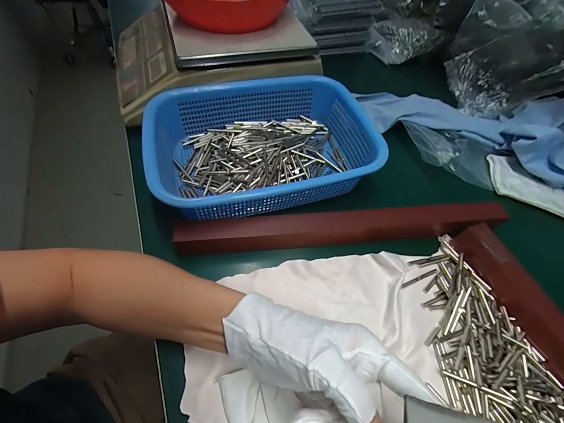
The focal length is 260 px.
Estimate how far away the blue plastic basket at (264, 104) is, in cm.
35.2
